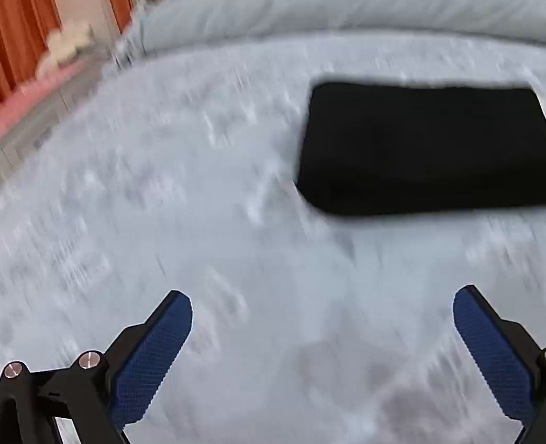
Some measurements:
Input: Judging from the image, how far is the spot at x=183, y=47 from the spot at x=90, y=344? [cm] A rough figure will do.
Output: 92 cm
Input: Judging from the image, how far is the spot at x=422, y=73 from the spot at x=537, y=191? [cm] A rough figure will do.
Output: 35 cm
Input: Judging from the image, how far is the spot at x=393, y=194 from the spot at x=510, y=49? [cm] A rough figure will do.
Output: 66 cm
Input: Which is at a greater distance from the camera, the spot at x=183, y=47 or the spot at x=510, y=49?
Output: the spot at x=183, y=47
